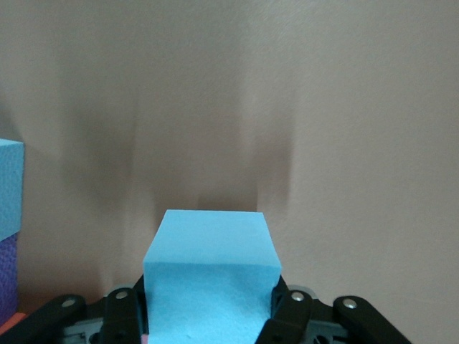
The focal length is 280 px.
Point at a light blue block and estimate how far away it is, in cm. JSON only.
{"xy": [11, 150], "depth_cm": 16.4}
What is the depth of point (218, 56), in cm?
16.8
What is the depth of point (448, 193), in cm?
18.8
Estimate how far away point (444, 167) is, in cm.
18.5
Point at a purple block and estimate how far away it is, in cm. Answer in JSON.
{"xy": [7, 252], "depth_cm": 17.7}
